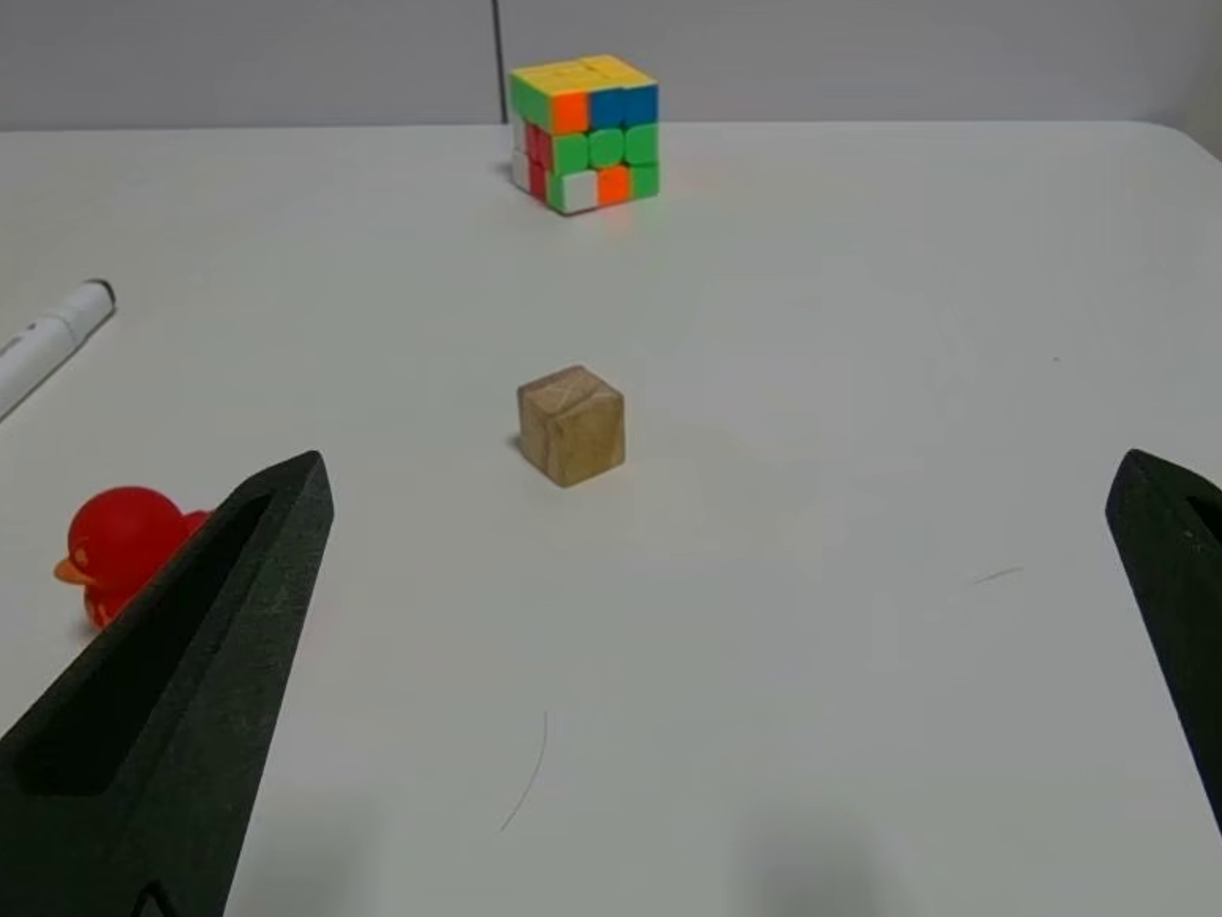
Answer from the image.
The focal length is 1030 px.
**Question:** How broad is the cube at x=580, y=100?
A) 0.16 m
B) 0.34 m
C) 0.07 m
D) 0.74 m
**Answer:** C

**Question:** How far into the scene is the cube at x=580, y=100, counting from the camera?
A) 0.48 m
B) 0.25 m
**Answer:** A

